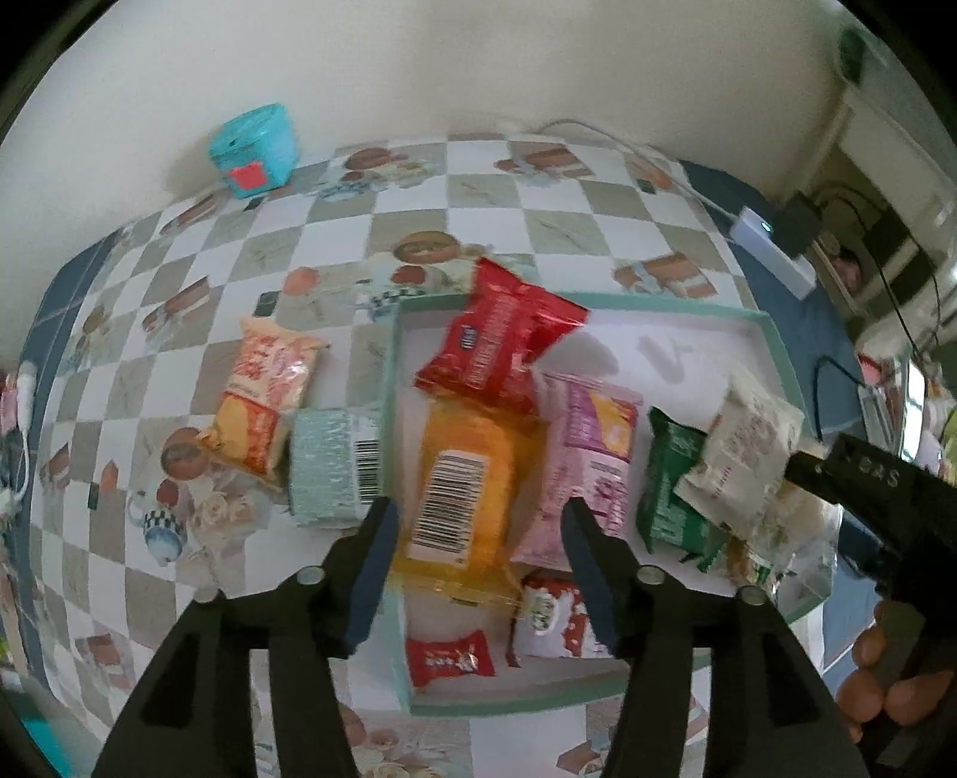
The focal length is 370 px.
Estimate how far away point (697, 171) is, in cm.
35.6
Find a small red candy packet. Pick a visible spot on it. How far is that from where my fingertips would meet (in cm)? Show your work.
Where the fingertips would meet: pixel (476, 507), depth ≈ 13.1 cm
Small red candy packet: pixel (509, 322), depth ≈ 18.2 cm
Ahead = object depth - fingertip depth = 18.2 - 13.1 = 5.1 cm
Right of the fingertips ≈ 1.7 cm
Down from the fingertips ≈ -8.0 cm
Distance = sqrt(ahead^2 + right^2 + down^2) = sqrt(5.1^2 + 1.7^2 + (-8.0)^2) = 9.6 cm
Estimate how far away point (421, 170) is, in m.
0.312
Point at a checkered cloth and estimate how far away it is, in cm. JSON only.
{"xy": [380, 222], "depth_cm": 28.0}
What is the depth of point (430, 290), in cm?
25.2
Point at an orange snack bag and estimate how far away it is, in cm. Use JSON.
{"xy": [477, 460], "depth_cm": 16.1}
